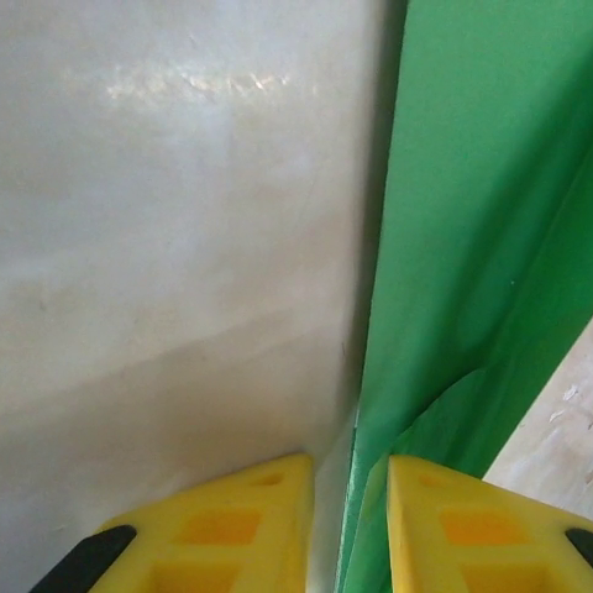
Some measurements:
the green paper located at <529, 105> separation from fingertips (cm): 8.1
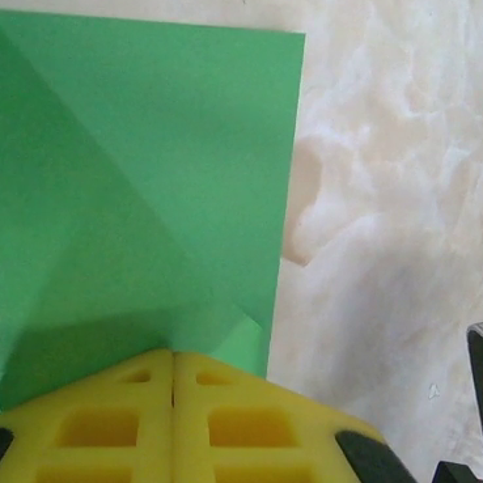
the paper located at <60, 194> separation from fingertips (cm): 4.4
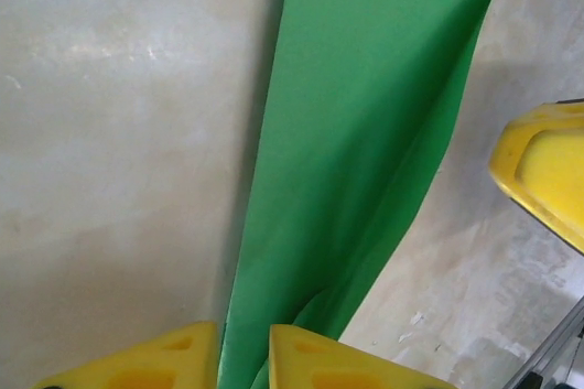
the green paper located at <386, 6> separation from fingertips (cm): 8.9
